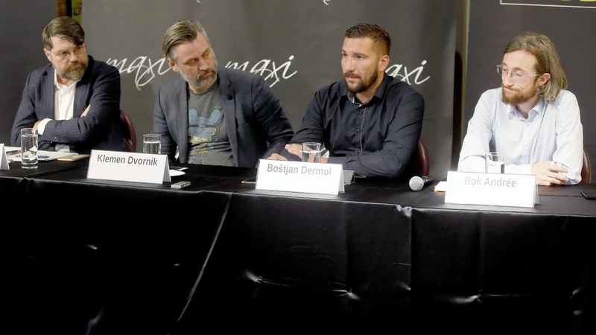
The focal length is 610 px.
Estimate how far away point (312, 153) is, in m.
2.27
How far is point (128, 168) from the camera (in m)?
2.25
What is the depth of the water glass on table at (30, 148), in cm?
254.3
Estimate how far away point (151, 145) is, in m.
2.40
